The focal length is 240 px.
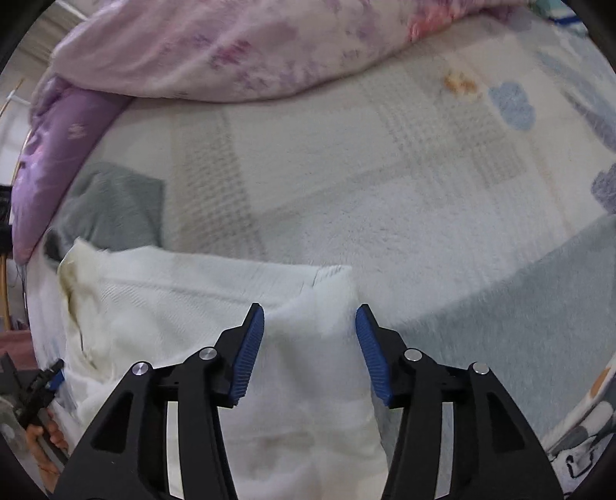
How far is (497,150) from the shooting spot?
0.435 ft

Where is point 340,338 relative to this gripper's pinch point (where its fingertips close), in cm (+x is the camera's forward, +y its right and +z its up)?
(0.2, 1.8, -1.5)

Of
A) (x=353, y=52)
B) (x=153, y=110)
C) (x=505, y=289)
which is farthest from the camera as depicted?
(x=153, y=110)

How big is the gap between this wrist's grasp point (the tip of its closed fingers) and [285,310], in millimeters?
17

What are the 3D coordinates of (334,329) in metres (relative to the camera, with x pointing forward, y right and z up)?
(0.132, 0.016, -0.046)

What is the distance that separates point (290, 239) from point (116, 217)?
19.1cm

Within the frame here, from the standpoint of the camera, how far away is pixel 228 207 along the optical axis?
7.00 inches

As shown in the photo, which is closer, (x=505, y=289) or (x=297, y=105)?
(x=505, y=289)

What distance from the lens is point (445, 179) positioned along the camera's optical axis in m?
0.143

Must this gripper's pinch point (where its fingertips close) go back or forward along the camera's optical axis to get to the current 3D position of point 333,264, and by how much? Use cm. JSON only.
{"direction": "forward", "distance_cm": 2.5}

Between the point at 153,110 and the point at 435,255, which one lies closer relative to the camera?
the point at 435,255

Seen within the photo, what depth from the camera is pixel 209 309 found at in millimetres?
152

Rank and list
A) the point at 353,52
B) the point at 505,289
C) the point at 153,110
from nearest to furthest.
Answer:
the point at 505,289
the point at 353,52
the point at 153,110

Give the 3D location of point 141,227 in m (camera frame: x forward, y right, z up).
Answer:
(0.188, -0.161, 0.023)

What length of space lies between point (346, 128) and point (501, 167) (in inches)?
5.15

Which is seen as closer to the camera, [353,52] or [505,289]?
[505,289]

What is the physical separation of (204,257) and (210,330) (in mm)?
53

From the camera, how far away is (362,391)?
12.4 centimetres

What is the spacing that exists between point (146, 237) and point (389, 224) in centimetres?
21.0

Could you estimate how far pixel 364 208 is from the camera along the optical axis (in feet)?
0.508

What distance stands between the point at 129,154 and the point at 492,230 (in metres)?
0.373

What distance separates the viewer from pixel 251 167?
0.580 feet

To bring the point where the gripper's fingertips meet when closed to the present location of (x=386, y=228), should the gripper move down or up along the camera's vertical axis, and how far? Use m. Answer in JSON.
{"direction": "up", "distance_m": 0.051}

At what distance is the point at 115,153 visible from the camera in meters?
0.216

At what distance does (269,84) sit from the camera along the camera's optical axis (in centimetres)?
16.8

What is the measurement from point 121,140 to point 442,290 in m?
0.389

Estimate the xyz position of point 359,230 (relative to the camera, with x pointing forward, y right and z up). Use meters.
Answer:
(0.154, 0.034, 0.013)
